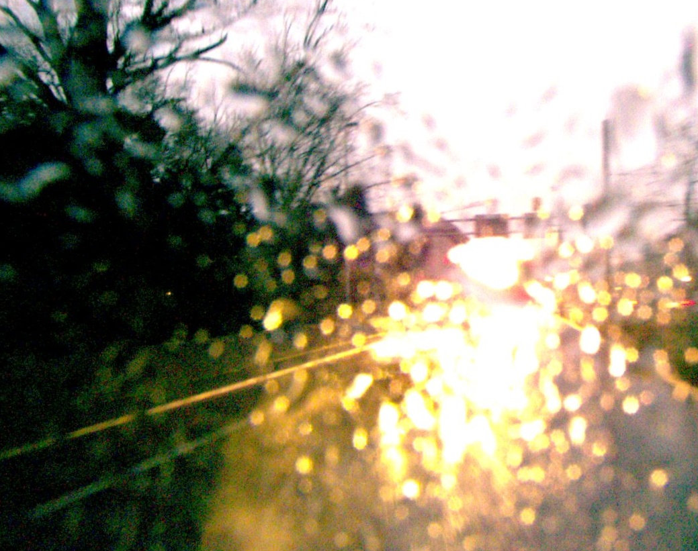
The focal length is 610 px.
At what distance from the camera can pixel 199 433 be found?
1276 cm

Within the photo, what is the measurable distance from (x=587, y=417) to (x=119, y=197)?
1001 cm

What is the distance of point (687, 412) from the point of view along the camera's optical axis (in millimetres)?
7692

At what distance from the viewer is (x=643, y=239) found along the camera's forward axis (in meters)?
23.5

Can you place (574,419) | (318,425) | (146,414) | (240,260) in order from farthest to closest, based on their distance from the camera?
(240,260), (146,414), (318,425), (574,419)

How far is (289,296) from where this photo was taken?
823 inches

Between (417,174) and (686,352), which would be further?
(417,174)

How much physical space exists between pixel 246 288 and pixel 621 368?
1047 cm

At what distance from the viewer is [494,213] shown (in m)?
40.0

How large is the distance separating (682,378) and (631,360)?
3.79 m

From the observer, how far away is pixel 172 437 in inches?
466

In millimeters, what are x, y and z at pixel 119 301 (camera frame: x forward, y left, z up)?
(12791, 4378, -529)

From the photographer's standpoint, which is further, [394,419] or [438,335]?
[438,335]

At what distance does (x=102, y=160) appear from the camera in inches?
521

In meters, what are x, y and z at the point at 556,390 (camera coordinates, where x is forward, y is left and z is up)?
(10.23, -3.65, -2.01)

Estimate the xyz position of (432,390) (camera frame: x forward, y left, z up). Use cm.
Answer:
(1139, -161, -219)

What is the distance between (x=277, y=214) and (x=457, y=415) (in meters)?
14.0

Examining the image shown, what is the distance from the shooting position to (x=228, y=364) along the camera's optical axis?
14.1 m

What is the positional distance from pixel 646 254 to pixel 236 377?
56.5 ft

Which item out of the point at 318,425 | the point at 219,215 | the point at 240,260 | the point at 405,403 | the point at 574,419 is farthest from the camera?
the point at 240,260

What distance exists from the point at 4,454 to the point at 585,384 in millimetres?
8700

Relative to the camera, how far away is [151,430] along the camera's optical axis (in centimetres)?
1126
